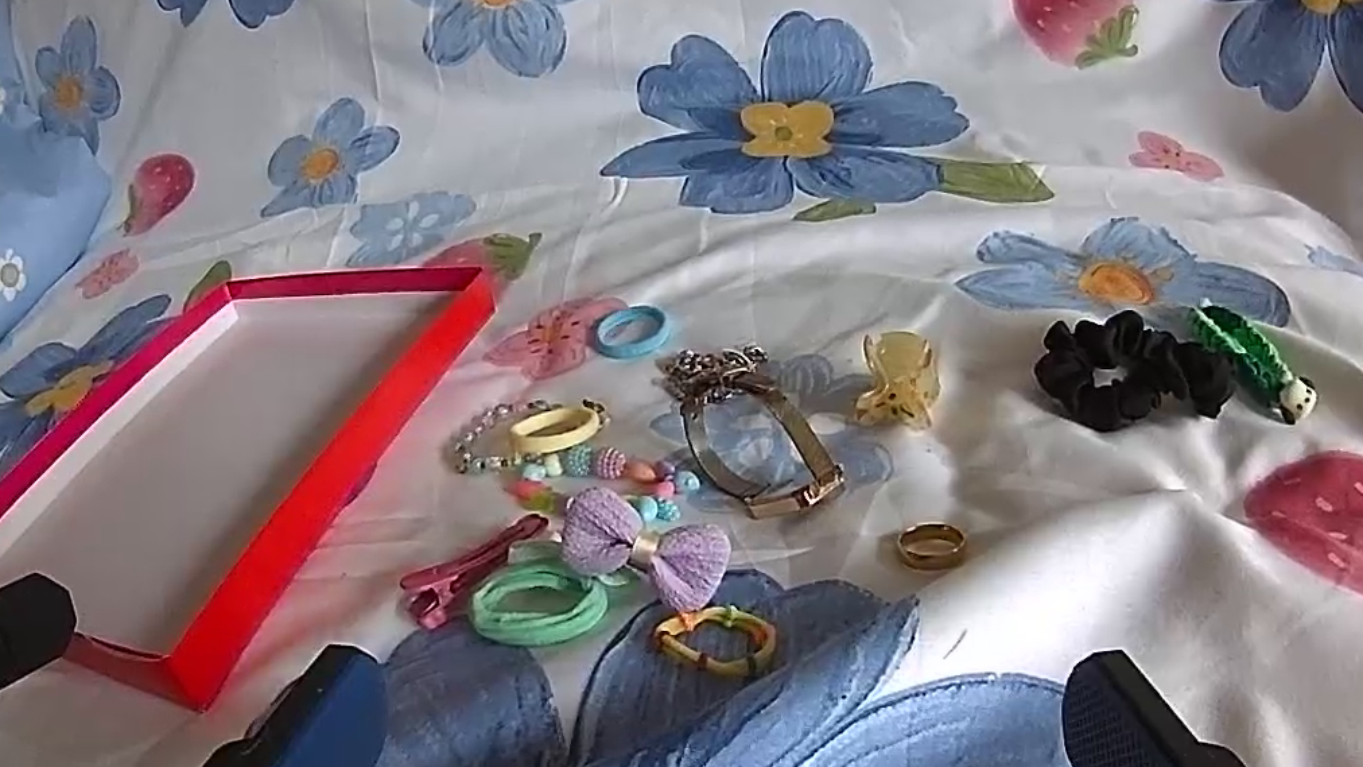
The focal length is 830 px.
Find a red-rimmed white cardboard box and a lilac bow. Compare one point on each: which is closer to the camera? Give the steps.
Red-rimmed white cardboard box: pixel (181, 498), depth ≈ 33.9 cm
Lilac bow: pixel (601, 539), depth ≈ 23.9 cm
Depths: 23.9 < 33.9
Closer: lilac bow
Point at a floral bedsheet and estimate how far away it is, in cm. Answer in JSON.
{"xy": [967, 53], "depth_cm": 64.6}
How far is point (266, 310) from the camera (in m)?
0.483
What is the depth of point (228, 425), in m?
0.387
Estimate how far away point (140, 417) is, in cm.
40.5
